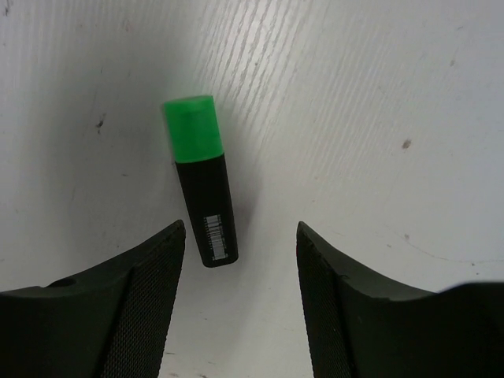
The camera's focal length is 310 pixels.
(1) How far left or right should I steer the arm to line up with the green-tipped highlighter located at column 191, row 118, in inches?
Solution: left by 1.0
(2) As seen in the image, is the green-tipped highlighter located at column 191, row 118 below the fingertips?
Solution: no
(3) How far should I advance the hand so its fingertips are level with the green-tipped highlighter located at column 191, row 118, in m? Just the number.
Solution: 0.048
